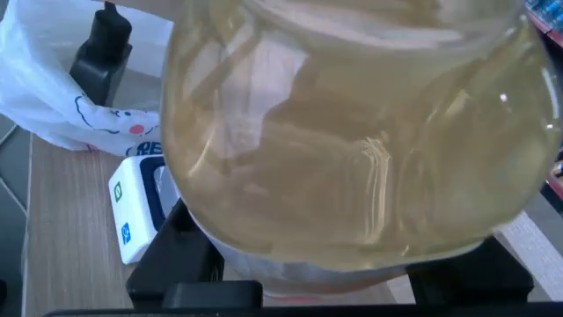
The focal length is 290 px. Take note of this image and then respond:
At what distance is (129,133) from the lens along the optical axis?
0.971ft

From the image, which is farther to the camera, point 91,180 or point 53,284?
point 91,180

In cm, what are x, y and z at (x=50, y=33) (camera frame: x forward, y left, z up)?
(33.0, 26.6, 14.4)

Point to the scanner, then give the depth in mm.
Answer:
(137, 207), 266 mm

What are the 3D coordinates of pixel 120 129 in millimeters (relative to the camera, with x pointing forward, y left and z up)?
(286, 160, 29)

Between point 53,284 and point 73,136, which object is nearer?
point 53,284

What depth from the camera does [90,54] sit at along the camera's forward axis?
0.270 metres

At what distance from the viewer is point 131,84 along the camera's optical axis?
398 millimetres

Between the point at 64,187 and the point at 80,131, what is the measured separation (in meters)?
0.057

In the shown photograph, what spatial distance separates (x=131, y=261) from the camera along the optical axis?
262 mm

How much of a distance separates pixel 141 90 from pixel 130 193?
0.624 ft

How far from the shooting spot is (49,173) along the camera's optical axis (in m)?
0.275

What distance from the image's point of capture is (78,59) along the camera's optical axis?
26.5cm

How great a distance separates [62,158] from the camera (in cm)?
29.6

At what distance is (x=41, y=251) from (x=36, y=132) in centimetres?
12.9

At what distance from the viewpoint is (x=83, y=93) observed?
262 mm

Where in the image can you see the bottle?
[352, 132]

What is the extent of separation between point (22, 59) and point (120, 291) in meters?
0.217
